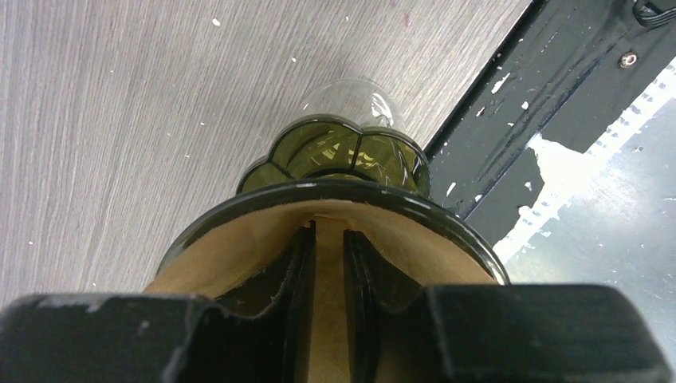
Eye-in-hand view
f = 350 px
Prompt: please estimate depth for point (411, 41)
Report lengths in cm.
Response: 25.6 centimeters

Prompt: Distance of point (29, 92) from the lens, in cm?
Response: 28.2 centimeters

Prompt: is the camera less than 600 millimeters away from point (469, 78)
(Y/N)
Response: Y

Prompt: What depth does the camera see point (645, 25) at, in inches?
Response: 9.6 inches

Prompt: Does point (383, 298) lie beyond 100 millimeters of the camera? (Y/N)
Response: N

